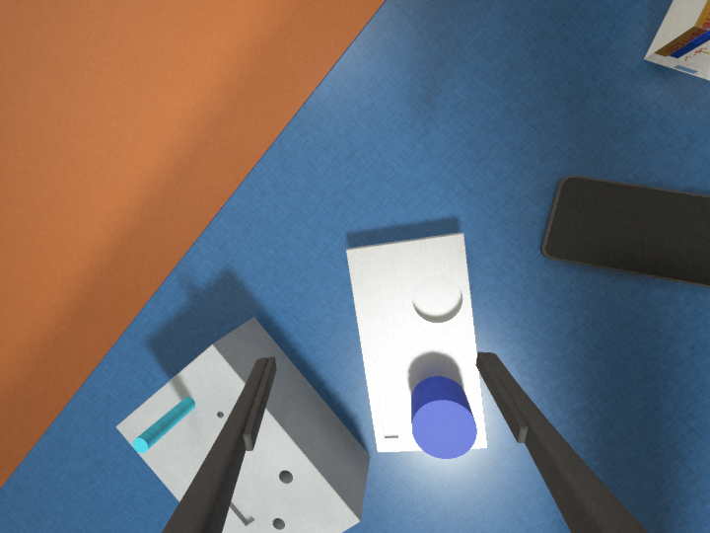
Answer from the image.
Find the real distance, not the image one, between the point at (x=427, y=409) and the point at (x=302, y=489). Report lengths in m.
0.120

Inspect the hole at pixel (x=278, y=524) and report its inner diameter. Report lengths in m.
0.011

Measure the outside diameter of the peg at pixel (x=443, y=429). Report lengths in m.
0.050

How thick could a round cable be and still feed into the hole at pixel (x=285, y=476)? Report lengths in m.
0.012

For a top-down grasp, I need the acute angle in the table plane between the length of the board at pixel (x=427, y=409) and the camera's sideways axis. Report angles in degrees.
81

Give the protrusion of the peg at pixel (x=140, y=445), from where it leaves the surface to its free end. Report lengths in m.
0.051

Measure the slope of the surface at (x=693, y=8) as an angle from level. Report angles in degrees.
90

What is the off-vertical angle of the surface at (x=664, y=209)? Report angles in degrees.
90

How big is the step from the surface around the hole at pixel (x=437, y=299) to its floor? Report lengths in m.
0.008

